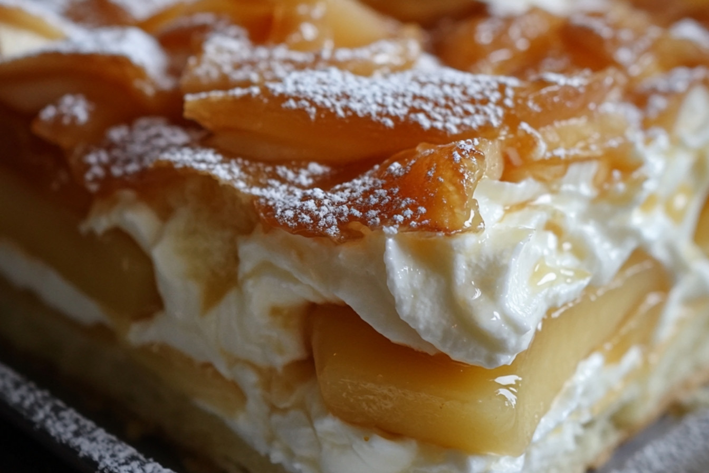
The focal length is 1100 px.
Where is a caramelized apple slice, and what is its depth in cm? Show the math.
Pixel: (462, 387)
Edge pixels: (326, 404), (655, 313)
Size in the image = √((655 - 326)² + (404 - 313)²) = 341 px
Real size ≈ 3.9 cm
Depth = focal length × real size / size in the image = 1100 × 3.9 / 341 = 12.6 cm
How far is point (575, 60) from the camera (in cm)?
16.4
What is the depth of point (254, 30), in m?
0.162
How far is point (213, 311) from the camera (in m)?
0.139
